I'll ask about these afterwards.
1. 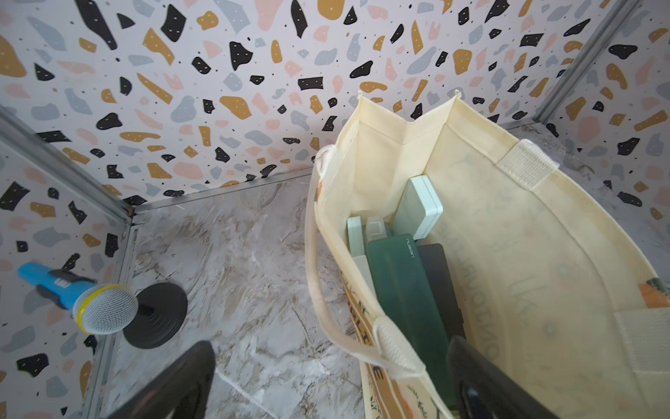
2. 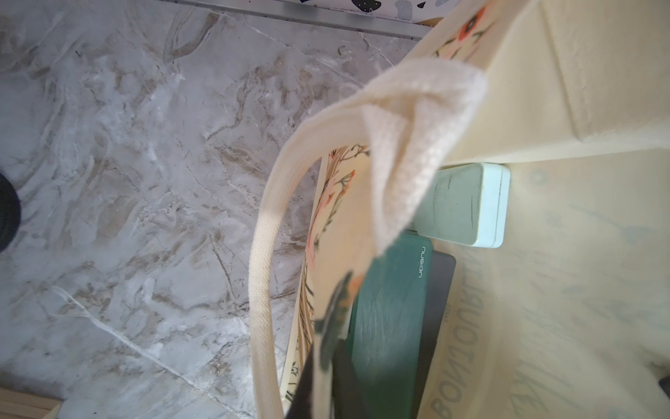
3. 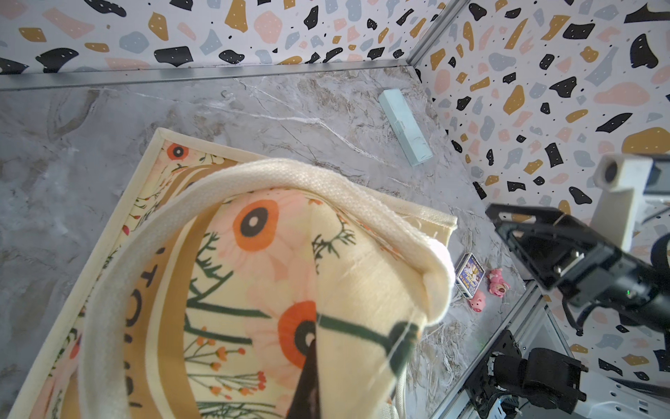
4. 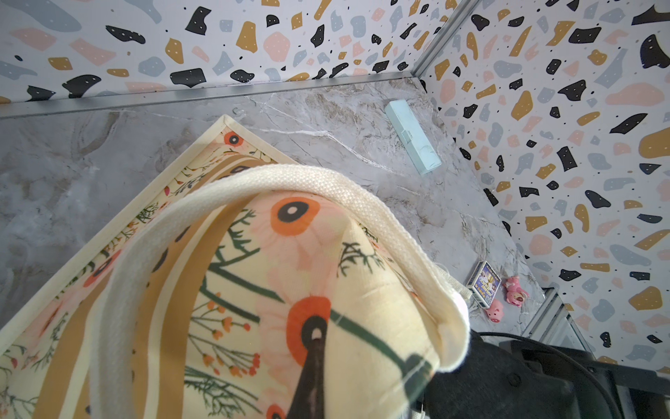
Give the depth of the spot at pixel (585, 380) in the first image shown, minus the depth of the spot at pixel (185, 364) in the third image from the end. -11.5 cm.
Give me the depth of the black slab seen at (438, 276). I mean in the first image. 33.3 cm.
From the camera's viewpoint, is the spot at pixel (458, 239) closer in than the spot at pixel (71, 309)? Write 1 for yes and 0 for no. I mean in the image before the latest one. 0
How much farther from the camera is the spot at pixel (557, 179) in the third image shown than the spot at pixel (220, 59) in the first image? 20.8 cm.
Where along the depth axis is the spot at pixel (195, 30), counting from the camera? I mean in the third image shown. 38.3 cm.
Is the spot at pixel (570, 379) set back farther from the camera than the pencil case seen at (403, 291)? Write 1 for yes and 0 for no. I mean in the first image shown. 0
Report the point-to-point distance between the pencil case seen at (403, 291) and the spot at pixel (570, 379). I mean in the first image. 16.2 cm.
